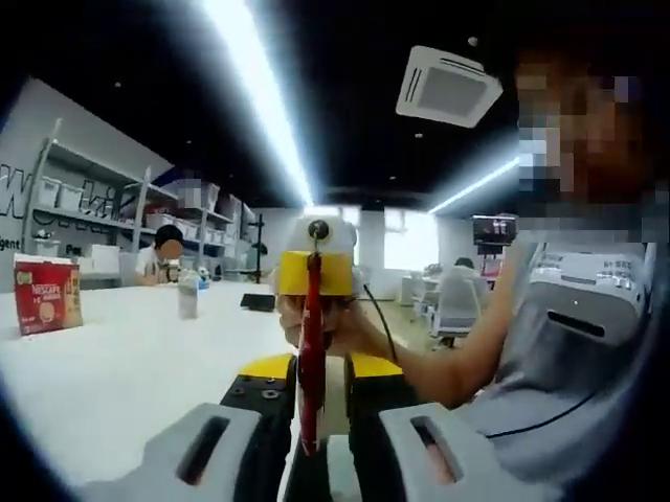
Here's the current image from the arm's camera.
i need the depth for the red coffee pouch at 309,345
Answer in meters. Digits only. 0.098
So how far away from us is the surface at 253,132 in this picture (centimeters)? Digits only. 260.1
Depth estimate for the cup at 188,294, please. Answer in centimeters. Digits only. 64.6
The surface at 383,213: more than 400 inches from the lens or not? no
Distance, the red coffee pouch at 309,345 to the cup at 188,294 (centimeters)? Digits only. 72.8
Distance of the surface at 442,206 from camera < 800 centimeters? yes
